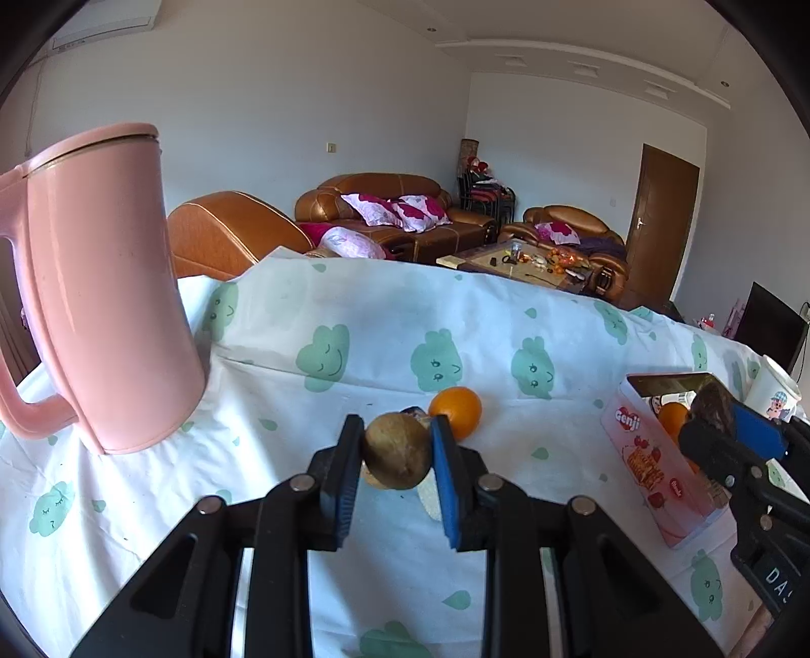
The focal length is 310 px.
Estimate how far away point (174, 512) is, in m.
0.126
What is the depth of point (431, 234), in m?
2.484
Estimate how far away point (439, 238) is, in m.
2.475
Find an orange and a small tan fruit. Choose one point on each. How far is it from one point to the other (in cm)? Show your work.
Orange: pixel (459, 403), depth ≈ 20.0 cm
Small tan fruit: pixel (398, 451), depth ≈ 10.2 cm
Offset across the image ≈ 4.2 cm
Depth offset = 20.0 - 10.2 = 9.8 cm
Straight-line distance = √(offset across the image² + depth offset²) = √(4.2² + 9.8²) = 10.7 cm
